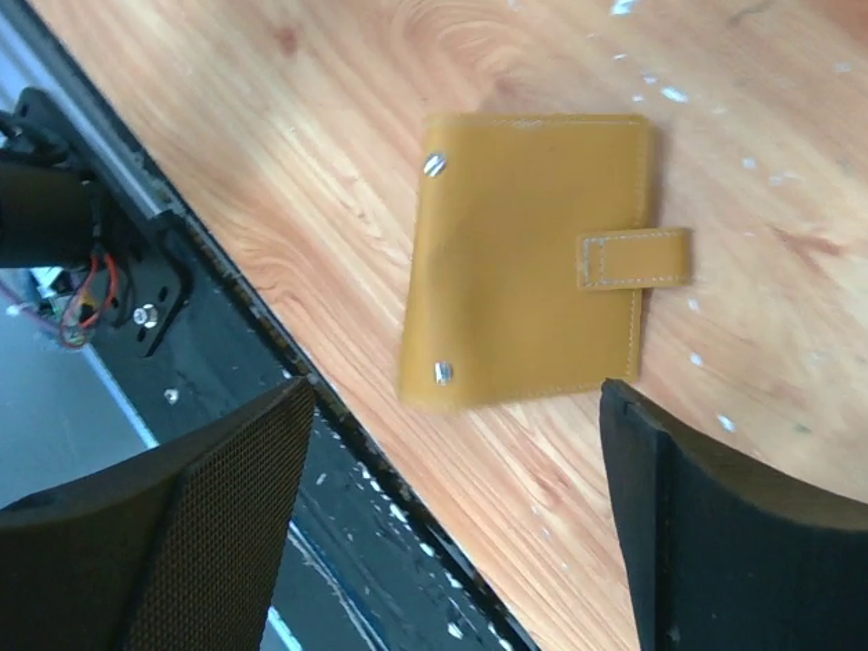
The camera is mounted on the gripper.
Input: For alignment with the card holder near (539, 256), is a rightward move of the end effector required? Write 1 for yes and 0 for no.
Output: 1
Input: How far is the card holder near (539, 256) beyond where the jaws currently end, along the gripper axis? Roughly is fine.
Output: ~3 in.
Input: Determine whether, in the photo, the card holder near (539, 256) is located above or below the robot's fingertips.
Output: Above.
